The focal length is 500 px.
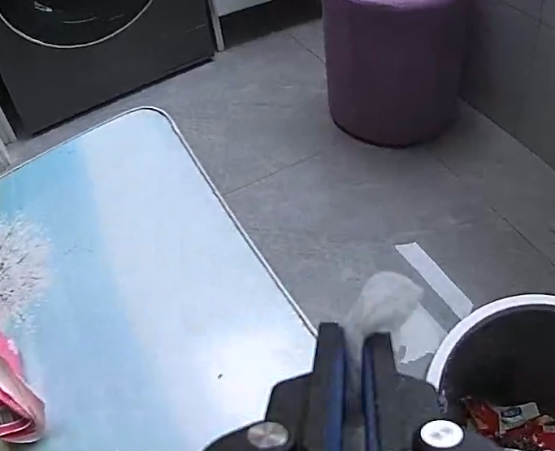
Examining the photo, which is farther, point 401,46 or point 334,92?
point 334,92

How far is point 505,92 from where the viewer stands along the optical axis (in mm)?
982

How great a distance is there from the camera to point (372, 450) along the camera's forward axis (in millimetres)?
78

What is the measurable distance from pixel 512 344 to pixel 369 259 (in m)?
0.373

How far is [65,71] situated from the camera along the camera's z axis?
3.910 ft

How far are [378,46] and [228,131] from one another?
43.2cm

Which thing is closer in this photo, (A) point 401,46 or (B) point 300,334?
(B) point 300,334

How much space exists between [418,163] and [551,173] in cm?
29.1

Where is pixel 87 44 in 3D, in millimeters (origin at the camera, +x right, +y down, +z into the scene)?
(-505, -456, 1168)

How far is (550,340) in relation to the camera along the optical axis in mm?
499

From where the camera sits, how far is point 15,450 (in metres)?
0.253

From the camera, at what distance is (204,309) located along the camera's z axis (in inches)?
11.93

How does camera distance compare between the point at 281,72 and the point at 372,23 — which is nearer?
the point at 372,23

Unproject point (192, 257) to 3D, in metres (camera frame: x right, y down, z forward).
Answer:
(-0.057, 0.021, 0.331)

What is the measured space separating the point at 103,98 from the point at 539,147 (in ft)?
3.659

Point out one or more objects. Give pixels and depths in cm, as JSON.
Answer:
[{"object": "pink wrapper", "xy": [4, 383], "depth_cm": 25.6}, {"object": "counter", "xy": [166, 245], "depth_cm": 34.0}, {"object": "crumpled white tissue", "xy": [382, 301], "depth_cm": 11.4}, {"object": "round white-rimmed bin", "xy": [540, 391], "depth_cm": 54.6}]

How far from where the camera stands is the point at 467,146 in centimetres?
102.4

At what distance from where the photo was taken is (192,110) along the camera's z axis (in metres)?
1.238
